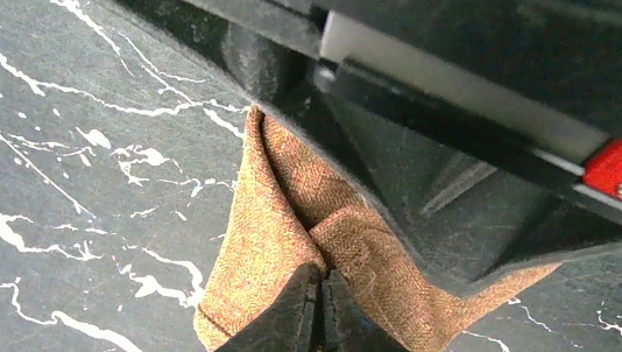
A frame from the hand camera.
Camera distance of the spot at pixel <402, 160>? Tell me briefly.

Estimated at 9.7 centimeters.

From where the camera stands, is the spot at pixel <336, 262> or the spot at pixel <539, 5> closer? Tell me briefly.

Going with the spot at pixel <539, 5>.

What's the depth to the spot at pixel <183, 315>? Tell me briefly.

Maybe 20.6 centimeters.

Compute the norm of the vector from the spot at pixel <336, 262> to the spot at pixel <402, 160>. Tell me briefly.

~6.1 centimeters

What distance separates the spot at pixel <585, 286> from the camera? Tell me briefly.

It's about 16.3 centimeters away.

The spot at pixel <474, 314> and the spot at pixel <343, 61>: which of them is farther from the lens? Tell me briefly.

The farther one is the spot at pixel <474, 314>.

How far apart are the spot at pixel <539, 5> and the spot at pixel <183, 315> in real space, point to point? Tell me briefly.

The distance is about 19.7 centimeters.

